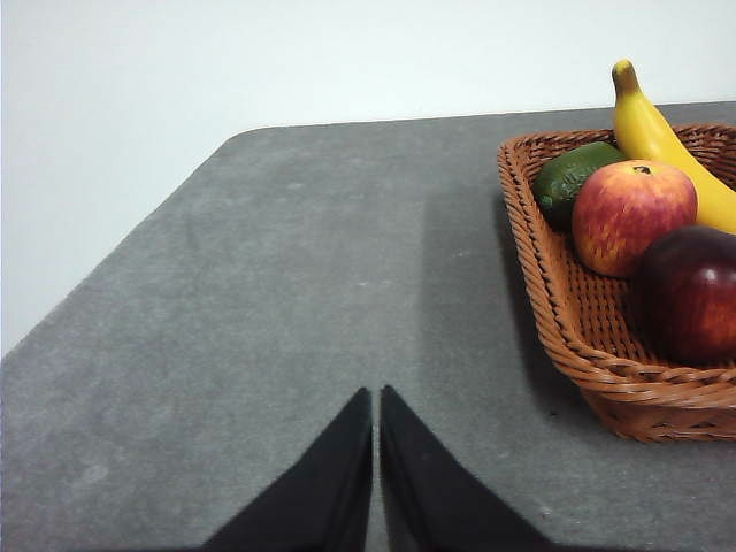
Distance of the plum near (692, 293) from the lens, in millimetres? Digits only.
245

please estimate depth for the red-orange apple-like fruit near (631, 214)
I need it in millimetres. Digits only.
304

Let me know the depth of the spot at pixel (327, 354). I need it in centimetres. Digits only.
31.6

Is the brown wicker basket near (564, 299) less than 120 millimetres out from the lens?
no

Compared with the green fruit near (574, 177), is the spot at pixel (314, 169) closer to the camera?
no

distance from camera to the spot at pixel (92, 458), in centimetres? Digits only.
26.4

